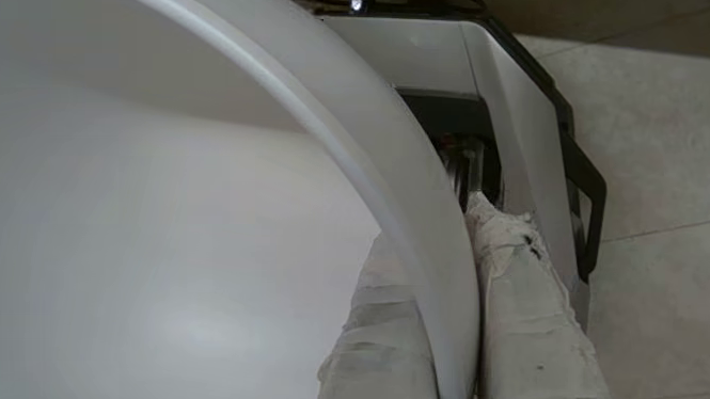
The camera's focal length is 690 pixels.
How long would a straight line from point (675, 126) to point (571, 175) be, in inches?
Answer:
roughly 10.5 inches
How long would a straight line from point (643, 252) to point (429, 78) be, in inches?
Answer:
roughly 20.2 inches
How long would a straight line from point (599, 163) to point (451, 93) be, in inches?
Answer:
roughly 13.3 inches
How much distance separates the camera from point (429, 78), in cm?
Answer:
roughly 96.7 centimetres
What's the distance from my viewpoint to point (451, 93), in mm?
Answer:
roughly 970 millimetres
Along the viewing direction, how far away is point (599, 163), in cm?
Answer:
roughly 114.5 centimetres
